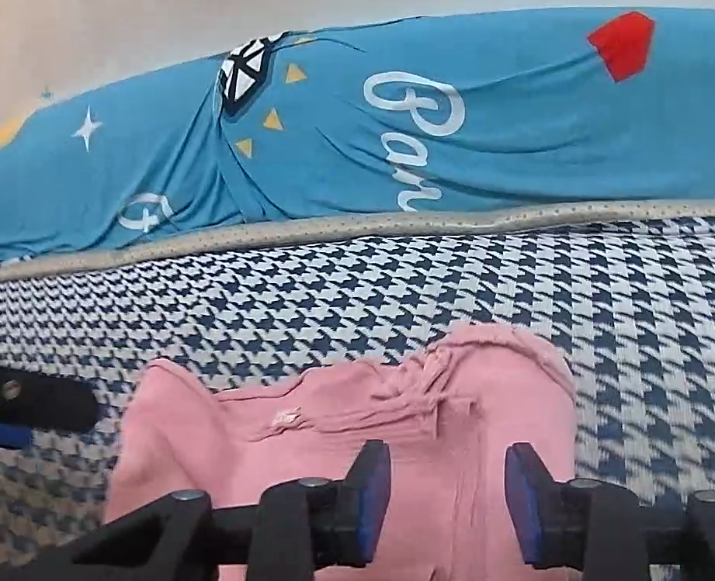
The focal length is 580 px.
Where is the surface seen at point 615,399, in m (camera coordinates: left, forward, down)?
(-0.127, 0.261, 0.054)

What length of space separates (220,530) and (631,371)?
0.250 metres

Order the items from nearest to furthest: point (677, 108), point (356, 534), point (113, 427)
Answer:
point (356, 534) → point (113, 427) → point (677, 108)

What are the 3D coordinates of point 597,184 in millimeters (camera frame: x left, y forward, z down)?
(-186, 417, -86)

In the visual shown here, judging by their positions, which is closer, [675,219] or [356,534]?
[356,534]

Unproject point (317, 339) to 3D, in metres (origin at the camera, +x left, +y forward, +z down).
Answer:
(0.026, 0.366, 0.031)

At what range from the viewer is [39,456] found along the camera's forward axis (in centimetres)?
32.9

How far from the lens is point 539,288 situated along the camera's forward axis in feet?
1.160

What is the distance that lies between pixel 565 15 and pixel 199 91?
336mm

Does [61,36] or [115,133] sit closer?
[115,133]

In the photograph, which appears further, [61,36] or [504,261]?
[61,36]

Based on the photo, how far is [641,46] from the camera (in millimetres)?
380

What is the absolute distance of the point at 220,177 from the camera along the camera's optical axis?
519 mm

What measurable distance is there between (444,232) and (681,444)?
26.5 cm

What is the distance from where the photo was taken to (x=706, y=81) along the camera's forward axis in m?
0.367

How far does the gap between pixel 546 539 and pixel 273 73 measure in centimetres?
48.1

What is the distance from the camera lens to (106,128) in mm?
555

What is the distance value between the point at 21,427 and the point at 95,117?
494 mm

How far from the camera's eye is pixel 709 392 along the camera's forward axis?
0.246 m

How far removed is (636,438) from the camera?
23.6 centimetres

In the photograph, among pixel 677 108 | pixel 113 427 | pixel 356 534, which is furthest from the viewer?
pixel 677 108

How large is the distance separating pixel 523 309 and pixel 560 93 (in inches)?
7.49

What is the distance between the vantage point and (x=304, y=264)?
0.448 meters
